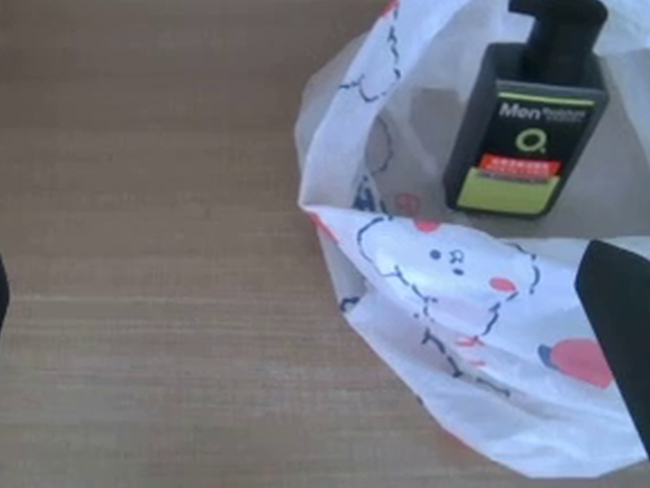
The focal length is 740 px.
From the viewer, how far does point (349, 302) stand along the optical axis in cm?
38.5

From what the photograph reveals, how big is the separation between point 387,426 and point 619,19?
0.275 m

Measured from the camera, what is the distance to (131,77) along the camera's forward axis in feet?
1.695

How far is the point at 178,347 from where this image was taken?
0.387 m

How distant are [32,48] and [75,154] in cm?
11.4

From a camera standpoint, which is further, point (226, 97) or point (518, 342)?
point (226, 97)

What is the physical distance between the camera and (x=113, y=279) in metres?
0.409

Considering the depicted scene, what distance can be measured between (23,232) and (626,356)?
376mm

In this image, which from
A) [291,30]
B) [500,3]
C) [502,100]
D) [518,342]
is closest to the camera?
[518,342]

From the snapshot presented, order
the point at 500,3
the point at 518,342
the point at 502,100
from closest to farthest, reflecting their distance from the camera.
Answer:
the point at 518,342
the point at 502,100
the point at 500,3

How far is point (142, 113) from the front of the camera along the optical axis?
0.495 m

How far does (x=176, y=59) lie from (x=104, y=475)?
1.023 feet

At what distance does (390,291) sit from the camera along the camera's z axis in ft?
1.163

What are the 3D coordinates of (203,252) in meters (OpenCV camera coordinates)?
(-0.071, 0.005, 0.428)

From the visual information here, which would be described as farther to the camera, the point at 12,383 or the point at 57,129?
the point at 57,129

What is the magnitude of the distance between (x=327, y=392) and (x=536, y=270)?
12.2cm

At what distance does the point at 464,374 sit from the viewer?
0.352m

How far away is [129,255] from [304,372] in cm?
12.3

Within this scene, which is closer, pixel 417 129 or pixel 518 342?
pixel 518 342

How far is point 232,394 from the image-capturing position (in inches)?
14.71

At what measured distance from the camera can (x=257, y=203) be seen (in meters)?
0.457

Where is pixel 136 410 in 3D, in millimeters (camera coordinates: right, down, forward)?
(-95, 84, 361)

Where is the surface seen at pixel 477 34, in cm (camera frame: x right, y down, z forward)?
(9.1, -12.6, 48.1)
